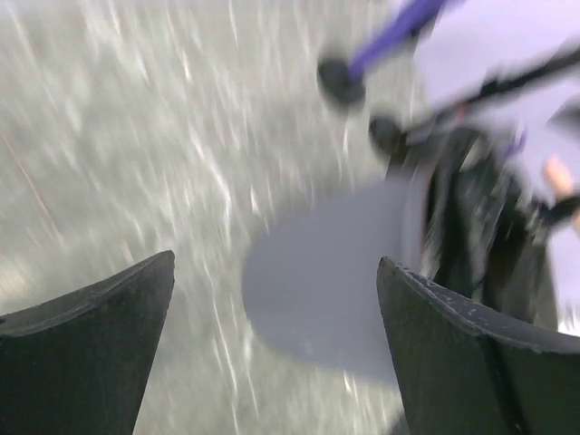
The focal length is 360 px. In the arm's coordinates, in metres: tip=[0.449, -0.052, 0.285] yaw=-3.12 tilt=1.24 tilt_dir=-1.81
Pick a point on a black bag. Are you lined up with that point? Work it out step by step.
Black bag: pixel (471, 217)
Going straight down, the gripper lands at: (123, 292)
Gap right in the image ≈ 0.168 m
Gap up in the image ≈ 0.047 m
Image right, in the arm's axes = (cos(yaw), sin(yaw)) = (cos(-3.12), sin(-3.12)) = (-1.000, -0.022)
Image up, in the arm's axes = (-sin(yaw), cos(yaw)) = (0.022, -1.000)
Move = gap right · image right + gap up · image up = 0.168 · (-1.000, -0.022) + 0.047 · (0.022, -1.000) = (-0.167, -0.051) m
Goal = tip + move = (0.449, -0.052) + (-0.167, -0.051) = (0.282, -0.103) m
Distance to move = √((-0.167)² + (-0.051)²) = 0.175 m
Lined up (within 0.02 m)? 0.175 ≥ 0.02, so no
